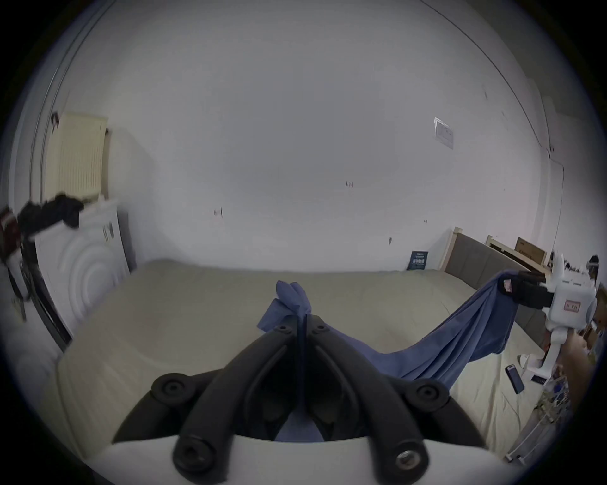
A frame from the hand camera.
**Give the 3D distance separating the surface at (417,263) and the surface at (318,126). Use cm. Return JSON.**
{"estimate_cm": 109.0}

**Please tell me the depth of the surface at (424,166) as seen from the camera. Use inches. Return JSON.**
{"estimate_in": 34.6}

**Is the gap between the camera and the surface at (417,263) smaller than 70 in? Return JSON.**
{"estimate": true}

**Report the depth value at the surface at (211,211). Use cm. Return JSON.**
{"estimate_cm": 80.0}

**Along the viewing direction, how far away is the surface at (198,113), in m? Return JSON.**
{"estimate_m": 0.617}

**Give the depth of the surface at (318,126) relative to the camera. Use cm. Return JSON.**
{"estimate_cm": 73.8}

